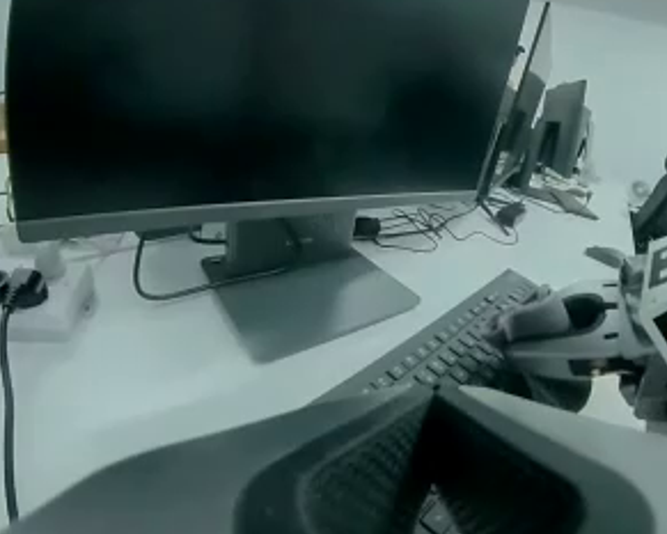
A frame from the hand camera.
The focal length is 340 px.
**Question:** is pixel (x=292, y=120) closer than 20 centimeters to the camera
(Y/N)
**Answer:** N

**Question:** is the keyboard at (x=448, y=347) closer than 17 centimeters to the camera
(Y/N)
**Answer:** N

**Question:** is pixel (x=599, y=14) closer than 100 centimeters to the camera
(Y/N)
**Answer:** N

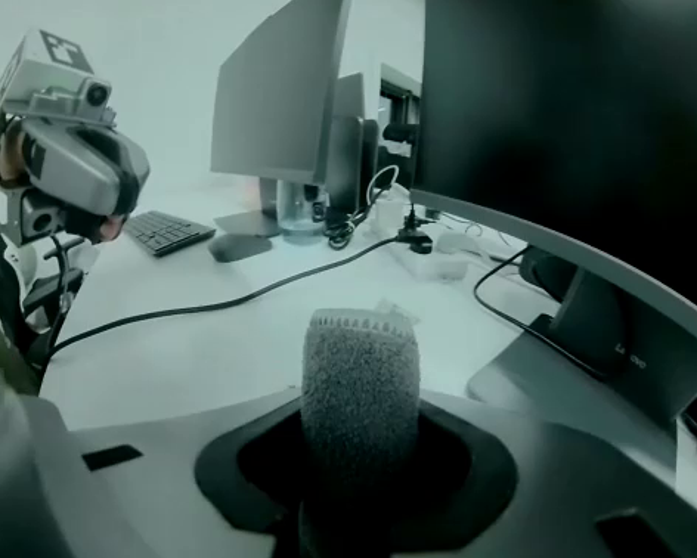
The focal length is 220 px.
**Question:** is pixel (x=288, y=241) closer than 20 centimeters to the camera
(Y/N)
**Answer:** N

**Question:** is the cloth at (x=359, y=374) closer than 3 centimeters to the camera
(Y/N)
**Answer:** N

**Question:** is pixel (x=458, y=158) closer than 9.5 centimeters to the camera
(Y/N)
**Answer:** N

